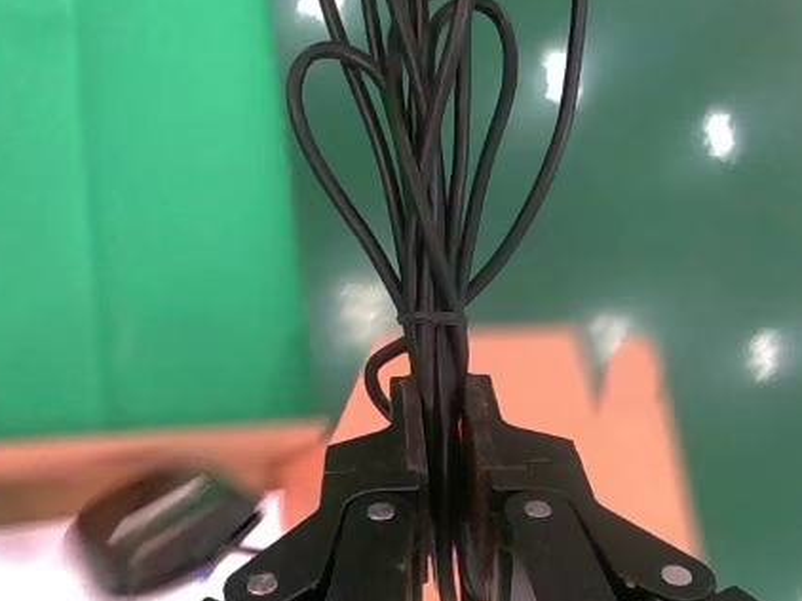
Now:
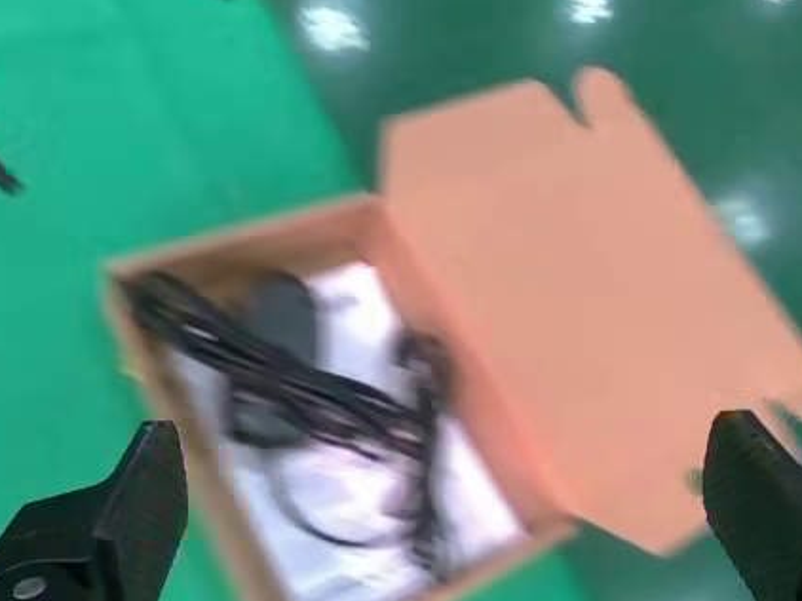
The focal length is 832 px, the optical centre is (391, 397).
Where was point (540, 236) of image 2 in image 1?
hidden
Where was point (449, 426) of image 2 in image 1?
out of view
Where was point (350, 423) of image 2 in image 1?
out of view
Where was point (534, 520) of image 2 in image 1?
out of view
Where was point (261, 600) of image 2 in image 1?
out of view
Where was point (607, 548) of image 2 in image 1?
out of view
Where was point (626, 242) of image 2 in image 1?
hidden
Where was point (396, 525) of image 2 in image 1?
out of view
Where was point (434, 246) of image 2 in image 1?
hidden
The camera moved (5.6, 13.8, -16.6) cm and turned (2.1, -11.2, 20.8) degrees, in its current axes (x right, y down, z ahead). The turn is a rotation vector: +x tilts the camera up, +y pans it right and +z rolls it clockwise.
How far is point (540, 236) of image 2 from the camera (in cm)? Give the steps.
Same point in image 1: hidden, so can't triangulate
Depth ~ 53.3 cm
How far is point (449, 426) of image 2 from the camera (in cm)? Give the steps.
Same point in image 1: out of view, so can't triangulate
Depth ~ 52.2 cm
